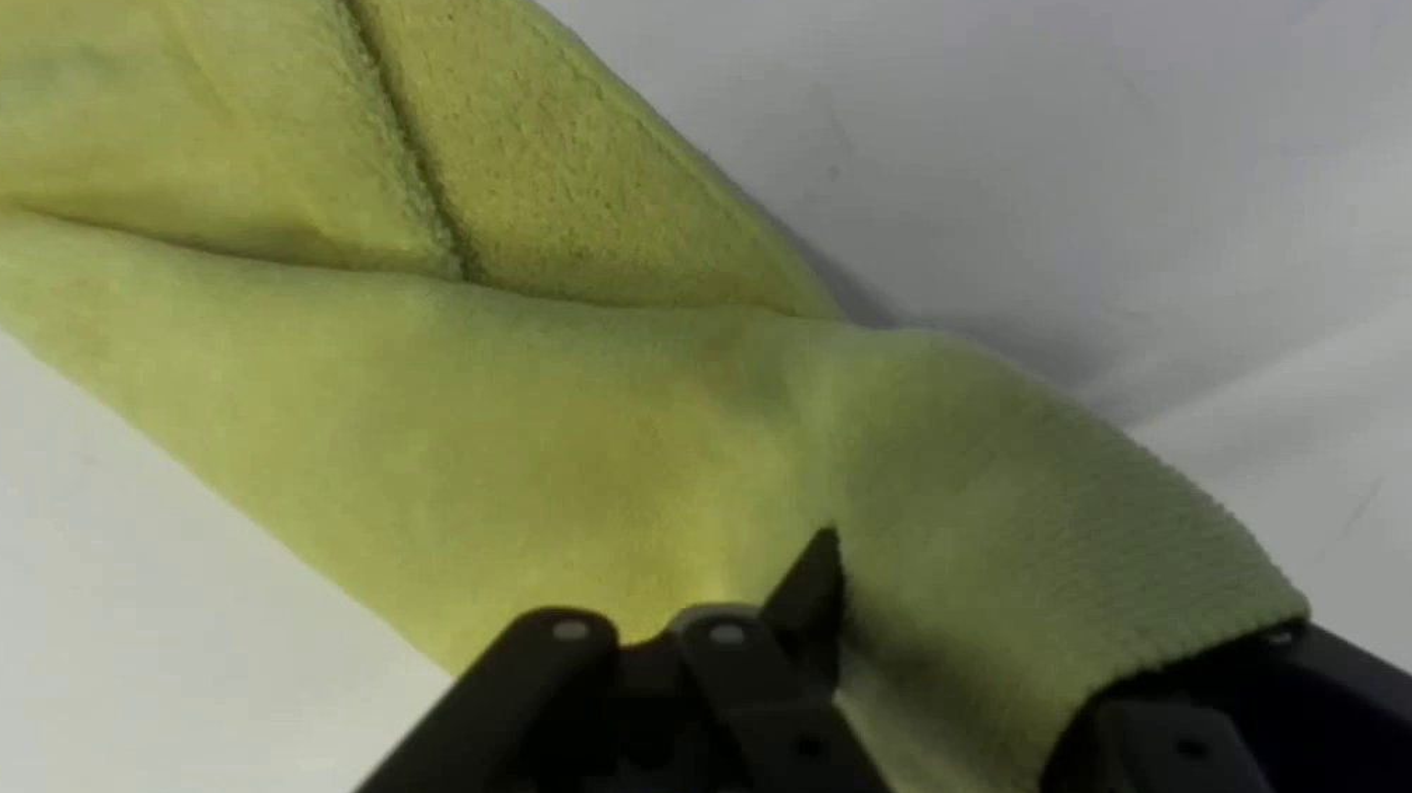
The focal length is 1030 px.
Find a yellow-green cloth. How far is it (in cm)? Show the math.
Position in the image: (260, 157)
Edges: (356, 596), (689, 149)
Size in pixels = √((689 − 356)² + (596 − 149)²) = 557 px
Physical size ≈ 12.9 cm
Depth = focal length × physical size ÷ size in pixels = 1030 × 12.9 ÷ 557 = 23.9 cm
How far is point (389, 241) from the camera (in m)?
0.229
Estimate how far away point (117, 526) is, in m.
0.269
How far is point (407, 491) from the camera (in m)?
0.229
